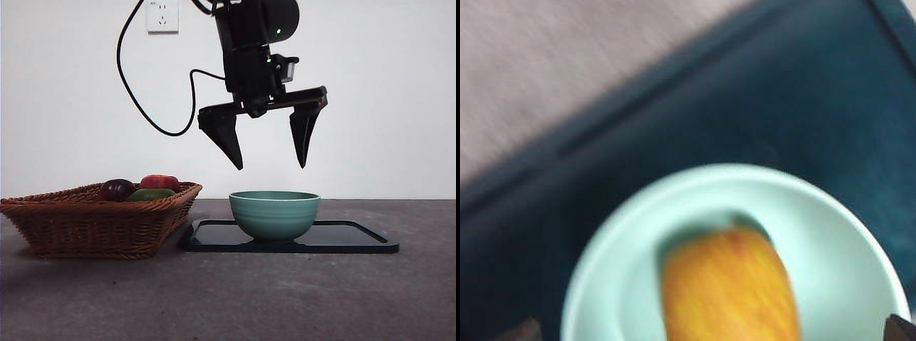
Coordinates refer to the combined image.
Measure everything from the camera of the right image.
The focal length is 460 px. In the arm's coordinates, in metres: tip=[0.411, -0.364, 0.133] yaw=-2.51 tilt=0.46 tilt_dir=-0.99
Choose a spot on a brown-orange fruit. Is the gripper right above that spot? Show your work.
Brown-orange fruit: at (730, 320)
Where the gripper would land: (713, 310)
Gap right in the picture ~ 0.006 m
Gap up in the picture ~ -0.005 m
Picture right, in the arm's axes = (cos(yaw), sin(yaw)) = (cos(-2.51), sin(-2.51)) = (-0.807, -0.590)
Picture up, in the arm's axes = (-sin(yaw), cos(yaw)) = (0.590, -0.807)
Move = gap right * picture right + gap up * picture up = 0.006 * (-0.807, -0.590) + (-0.005) * (0.590, -0.807) = (-0.008, 0.000) m
New position = tip + move = (0.411, -0.364) + (-0.008, 0.000) = (0.403, -0.364) m
Length of the move = sqrt((-0.008)**2 + 0.000**2) = 0.008 m
Lined up (within 0.02 m)? 0.008 < 0.02, so yes
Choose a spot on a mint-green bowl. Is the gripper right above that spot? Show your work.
Mint-green bowl: at (844, 255)
Where the gripper would land: (713, 310)
Gap right in the picture ~ 0.052 m
Gap up in the picture ~ 0.022 m
Picture right, in the arm's axes = (cos(yaw), sin(yaw)) = (cos(-2.51), sin(-2.51)) = (-0.807, -0.590)
Picture up, in the arm's axes = (-sin(yaw), cos(yaw)) = (0.590, -0.807)
Move = gap right * picture right + gap up * picture up = 0.052 * (-0.807, -0.590) + 0.022 * (0.590, -0.807) = (-0.029, -0.048) m
New position = tip + move = (0.411, -0.364) + (-0.029, -0.048) = (0.382, -0.412) m
Length of the move = sqrt((-0.029)**2 + (-0.048)**2) = 0.056 m
Lined up (within 0.02 m)? 0.056 >= 0.02, so no
